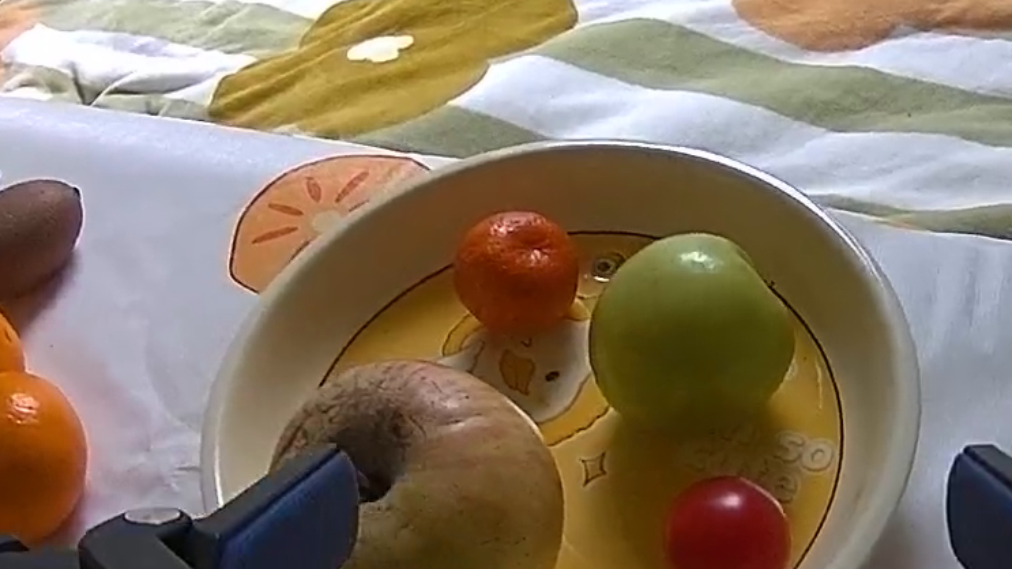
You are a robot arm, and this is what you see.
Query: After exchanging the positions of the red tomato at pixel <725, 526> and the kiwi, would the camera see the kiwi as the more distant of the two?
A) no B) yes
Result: A) no
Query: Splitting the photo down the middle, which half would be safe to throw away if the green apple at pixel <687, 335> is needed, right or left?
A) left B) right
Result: A) left
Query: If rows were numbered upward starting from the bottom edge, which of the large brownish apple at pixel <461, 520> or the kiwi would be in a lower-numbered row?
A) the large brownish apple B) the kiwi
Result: A) the large brownish apple
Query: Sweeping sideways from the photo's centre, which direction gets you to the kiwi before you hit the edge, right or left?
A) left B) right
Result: A) left
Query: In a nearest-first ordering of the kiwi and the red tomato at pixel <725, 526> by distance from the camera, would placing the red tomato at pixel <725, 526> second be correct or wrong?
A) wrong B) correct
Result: A) wrong
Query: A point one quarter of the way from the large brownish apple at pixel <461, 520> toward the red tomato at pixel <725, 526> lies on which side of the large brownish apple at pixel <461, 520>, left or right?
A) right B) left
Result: A) right
